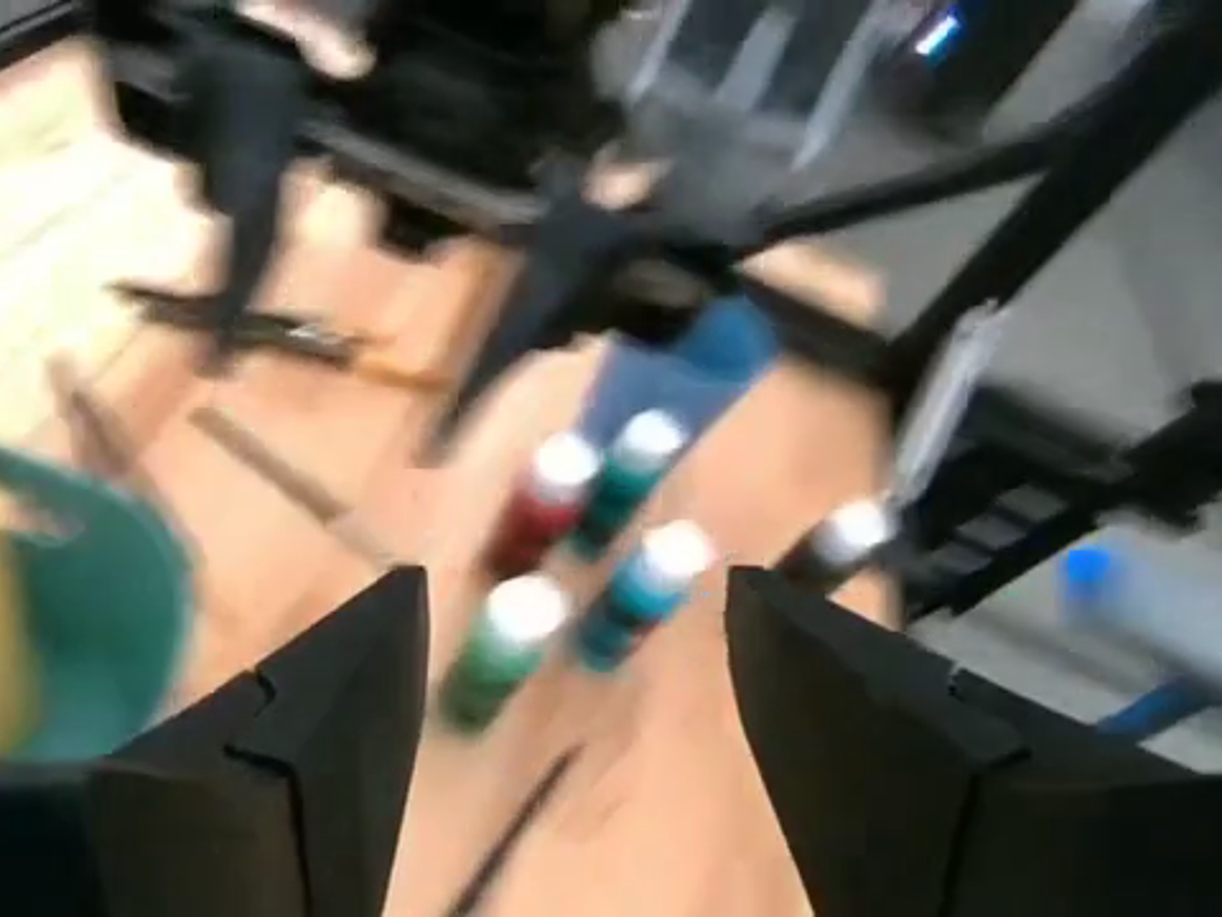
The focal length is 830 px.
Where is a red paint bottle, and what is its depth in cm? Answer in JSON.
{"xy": [546, 500], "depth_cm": 39.3}
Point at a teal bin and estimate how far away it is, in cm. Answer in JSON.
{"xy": [105, 559], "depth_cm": 30.7}
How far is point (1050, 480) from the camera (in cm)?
67.1
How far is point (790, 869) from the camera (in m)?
0.401
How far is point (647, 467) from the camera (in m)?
0.424
